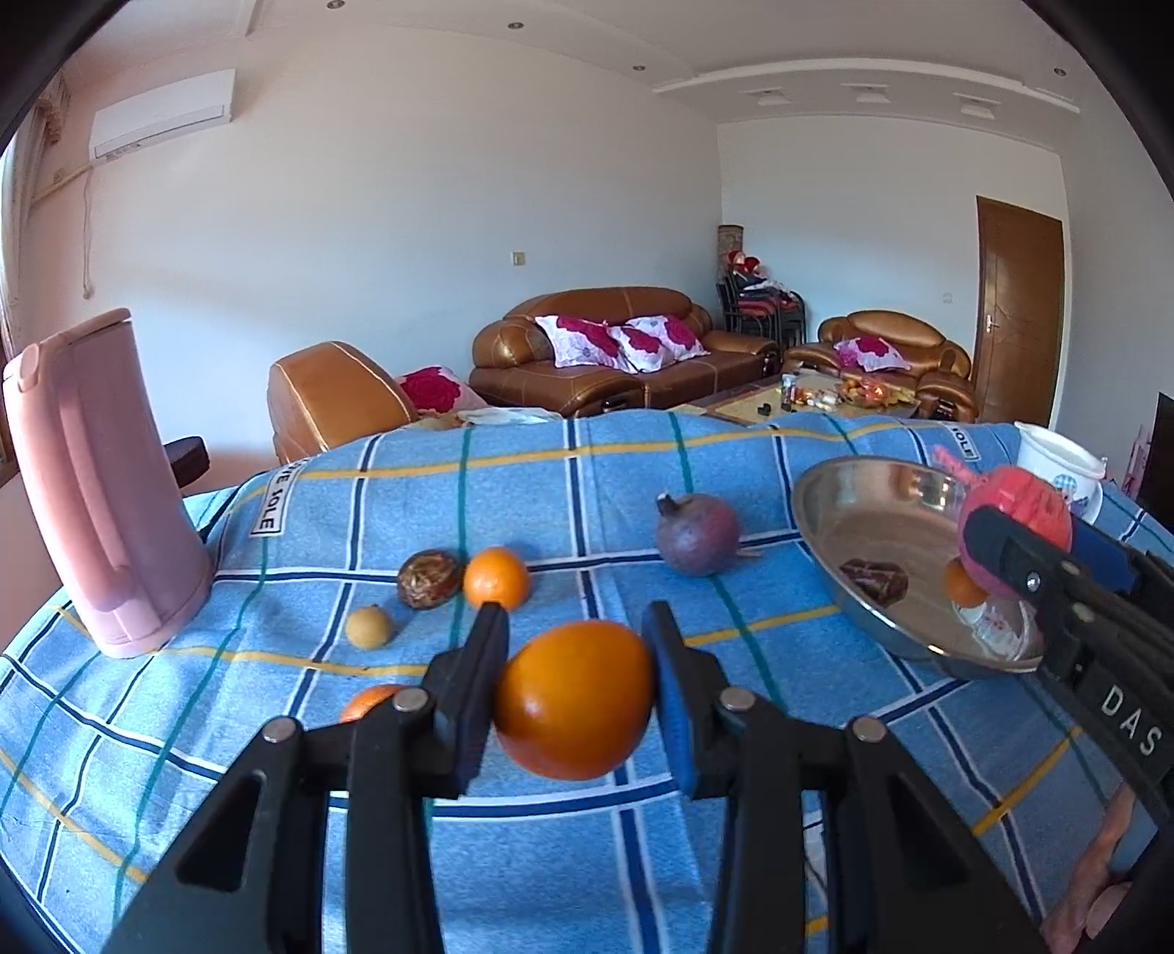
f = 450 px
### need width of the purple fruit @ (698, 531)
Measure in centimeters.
5.1

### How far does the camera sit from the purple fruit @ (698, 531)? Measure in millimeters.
247

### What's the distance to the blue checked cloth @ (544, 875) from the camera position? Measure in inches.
4.6

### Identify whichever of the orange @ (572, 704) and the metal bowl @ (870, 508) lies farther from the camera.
metal bowl

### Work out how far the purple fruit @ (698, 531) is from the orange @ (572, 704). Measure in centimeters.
17.9

